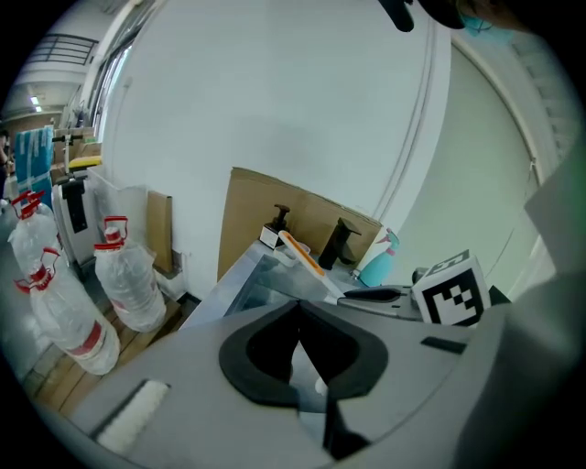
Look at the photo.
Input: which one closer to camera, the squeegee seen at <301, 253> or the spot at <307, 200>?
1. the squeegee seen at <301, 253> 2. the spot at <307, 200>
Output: 1
